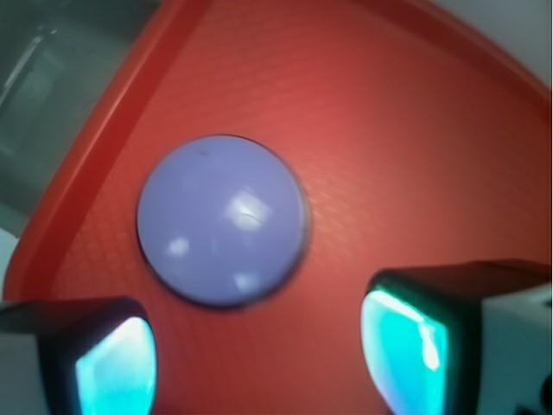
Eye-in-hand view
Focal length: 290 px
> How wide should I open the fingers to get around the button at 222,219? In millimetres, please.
About 71 mm.
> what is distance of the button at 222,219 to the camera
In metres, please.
I'd say 0.117 m.
